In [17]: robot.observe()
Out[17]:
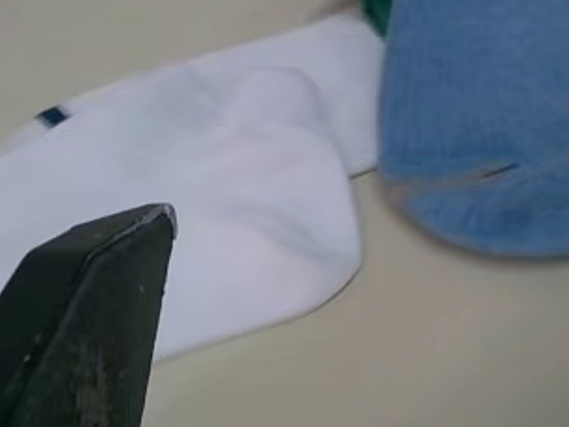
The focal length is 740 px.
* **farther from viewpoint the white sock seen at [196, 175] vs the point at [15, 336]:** the white sock seen at [196, 175]
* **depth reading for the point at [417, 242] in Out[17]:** 20.2 centimetres
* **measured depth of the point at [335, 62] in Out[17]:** 25.9 centimetres
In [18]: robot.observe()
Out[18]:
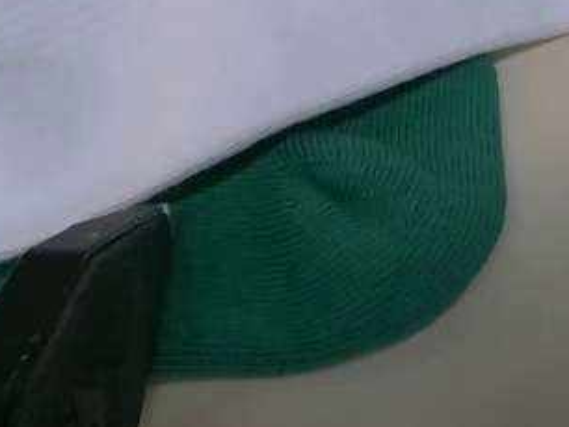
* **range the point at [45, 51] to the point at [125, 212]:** 4.7 centimetres
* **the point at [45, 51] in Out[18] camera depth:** 13.5 centimetres
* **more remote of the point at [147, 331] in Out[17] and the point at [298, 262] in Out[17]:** the point at [298, 262] in Out[17]
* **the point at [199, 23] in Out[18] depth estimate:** 12.9 centimetres
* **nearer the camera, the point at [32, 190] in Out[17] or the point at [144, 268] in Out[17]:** the point at [144, 268] in Out[17]
